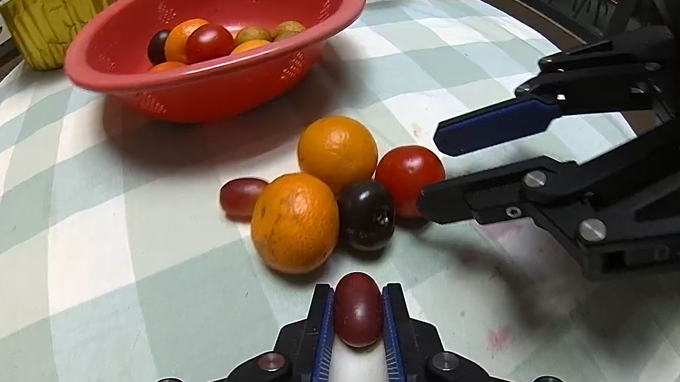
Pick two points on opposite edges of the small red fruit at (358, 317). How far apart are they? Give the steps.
Actual size: about 2.9 cm
Edges: (358, 271), (358, 349)
Size in the image = 349 - 271 = 78 px
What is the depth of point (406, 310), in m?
0.104
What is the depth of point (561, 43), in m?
1.492
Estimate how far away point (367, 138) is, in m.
0.147
